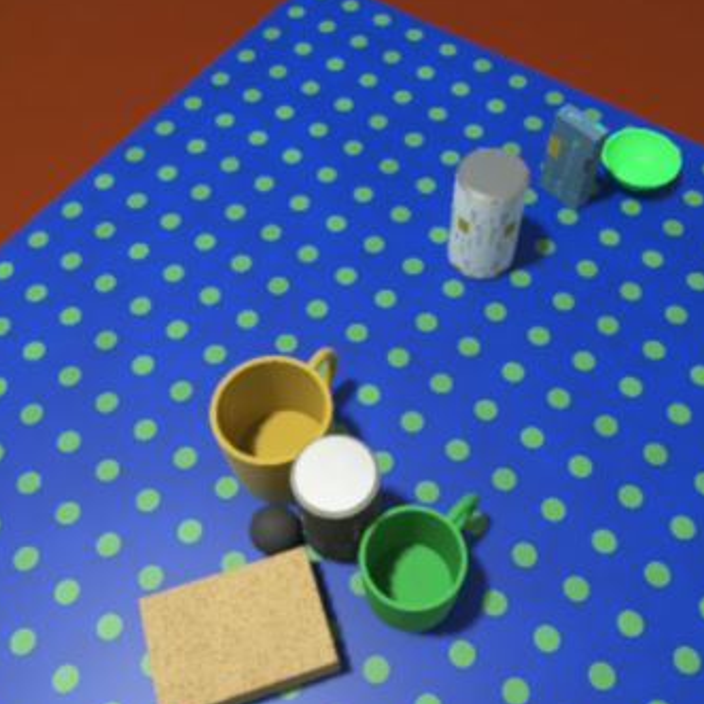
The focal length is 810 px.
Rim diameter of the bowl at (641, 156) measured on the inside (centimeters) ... 7.5
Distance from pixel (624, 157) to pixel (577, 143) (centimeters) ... 12.1
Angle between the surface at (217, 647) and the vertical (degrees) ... 90
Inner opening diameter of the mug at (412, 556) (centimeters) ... 7.2
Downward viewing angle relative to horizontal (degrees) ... 59
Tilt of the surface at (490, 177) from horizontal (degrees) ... 0
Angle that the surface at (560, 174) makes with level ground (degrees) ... 90
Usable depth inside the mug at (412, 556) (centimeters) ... 7.9
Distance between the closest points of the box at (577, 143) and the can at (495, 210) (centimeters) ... 8.2
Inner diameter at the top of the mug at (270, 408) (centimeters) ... 8.8
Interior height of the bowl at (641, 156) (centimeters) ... 2.7
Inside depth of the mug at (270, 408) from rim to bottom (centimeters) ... 8.7
